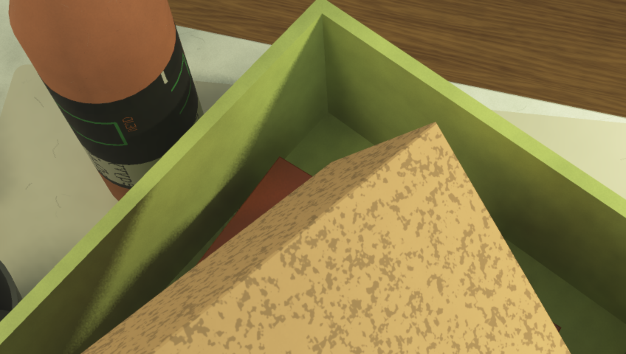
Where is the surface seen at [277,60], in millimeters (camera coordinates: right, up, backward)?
(-19, 65, -512)

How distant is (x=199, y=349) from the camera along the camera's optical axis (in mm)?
304

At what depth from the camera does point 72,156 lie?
626 millimetres

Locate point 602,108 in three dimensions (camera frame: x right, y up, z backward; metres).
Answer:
(0.529, 0.125, -1.687)

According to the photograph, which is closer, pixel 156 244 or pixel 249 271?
pixel 249 271

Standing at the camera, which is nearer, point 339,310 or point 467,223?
point 339,310

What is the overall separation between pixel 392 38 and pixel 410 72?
1.287 meters

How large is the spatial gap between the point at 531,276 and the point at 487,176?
8.1cm

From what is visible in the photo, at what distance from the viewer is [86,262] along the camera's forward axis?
0.471 meters

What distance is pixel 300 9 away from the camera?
1807mm

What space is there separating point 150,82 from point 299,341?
19.7 cm

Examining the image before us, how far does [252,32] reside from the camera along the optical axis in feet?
5.871

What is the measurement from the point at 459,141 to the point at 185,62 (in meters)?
0.161

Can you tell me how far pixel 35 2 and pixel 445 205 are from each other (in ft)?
0.671

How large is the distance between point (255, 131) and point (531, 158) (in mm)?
163

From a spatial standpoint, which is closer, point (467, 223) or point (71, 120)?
point (467, 223)

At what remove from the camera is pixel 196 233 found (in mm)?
569

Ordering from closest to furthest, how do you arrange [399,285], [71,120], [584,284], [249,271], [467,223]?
[249,271]
[399,285]
[467,223]
[71,120]
[584,284]

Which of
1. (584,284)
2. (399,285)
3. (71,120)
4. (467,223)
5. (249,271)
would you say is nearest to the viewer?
(249,271)

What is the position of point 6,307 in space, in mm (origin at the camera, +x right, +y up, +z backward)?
(-191, -82, -575)

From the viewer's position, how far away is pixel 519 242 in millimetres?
575

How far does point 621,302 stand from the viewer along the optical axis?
21.23 inches

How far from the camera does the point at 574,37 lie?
5.749ft
